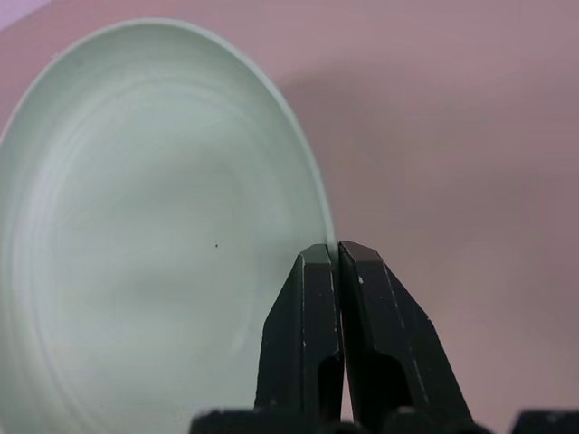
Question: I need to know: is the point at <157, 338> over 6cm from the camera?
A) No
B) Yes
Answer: B) Yes

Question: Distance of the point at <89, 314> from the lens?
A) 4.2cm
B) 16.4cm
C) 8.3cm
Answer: B) 16.4cm

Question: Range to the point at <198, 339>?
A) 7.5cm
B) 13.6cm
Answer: B) 13.6cm

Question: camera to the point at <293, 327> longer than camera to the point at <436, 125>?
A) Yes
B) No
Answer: B) No

